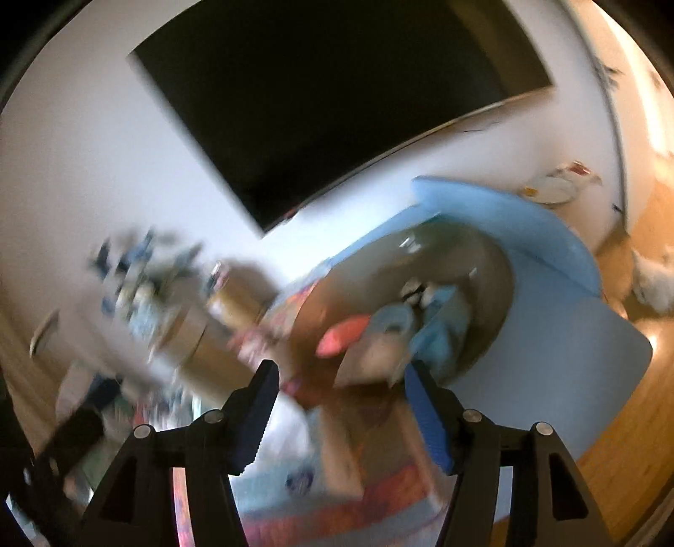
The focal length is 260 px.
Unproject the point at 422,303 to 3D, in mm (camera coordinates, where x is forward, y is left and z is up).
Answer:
(330, -108, -6)

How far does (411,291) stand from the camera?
34.5 cm

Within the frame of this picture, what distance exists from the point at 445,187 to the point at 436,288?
21.3cm

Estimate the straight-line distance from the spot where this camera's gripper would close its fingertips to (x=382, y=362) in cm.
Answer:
14.1

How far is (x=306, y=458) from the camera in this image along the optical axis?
7.67 inches

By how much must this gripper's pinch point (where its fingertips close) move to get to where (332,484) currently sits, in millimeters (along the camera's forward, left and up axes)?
(42, 7, -114)

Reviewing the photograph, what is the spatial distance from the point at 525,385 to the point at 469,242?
17.7cm

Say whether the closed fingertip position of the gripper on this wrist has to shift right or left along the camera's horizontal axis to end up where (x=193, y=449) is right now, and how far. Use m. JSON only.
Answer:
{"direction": "left", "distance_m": 0.043}

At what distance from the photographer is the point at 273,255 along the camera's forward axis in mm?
591

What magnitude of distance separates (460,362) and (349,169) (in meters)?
0.39

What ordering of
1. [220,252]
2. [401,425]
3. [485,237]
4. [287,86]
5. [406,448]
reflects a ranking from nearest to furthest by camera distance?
[406,448], [401,425], [485,237], [287,86], [220,252]

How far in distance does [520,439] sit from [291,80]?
53.2cm

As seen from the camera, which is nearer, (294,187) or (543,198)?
(294,187)

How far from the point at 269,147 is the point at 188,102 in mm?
195

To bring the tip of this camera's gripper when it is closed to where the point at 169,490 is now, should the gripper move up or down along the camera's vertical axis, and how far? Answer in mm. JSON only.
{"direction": "down", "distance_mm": 22}

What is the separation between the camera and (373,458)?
22.0 centimetres

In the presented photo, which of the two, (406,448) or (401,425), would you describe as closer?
(406,448)

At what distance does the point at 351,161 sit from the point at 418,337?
0.36 metres

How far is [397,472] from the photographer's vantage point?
196 millimetres

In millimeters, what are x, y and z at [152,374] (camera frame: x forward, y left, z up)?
(675, 627, -254)

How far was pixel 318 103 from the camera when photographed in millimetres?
364

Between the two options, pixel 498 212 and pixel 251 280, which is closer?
pixel 498 212

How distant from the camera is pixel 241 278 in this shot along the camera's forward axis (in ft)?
1.96

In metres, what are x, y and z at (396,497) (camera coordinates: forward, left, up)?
(0.178, -0.050, -0.177)

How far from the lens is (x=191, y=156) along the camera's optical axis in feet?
1.42

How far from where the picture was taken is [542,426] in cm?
6.2

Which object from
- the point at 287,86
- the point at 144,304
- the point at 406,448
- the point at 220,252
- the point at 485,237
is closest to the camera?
the point at 406,448
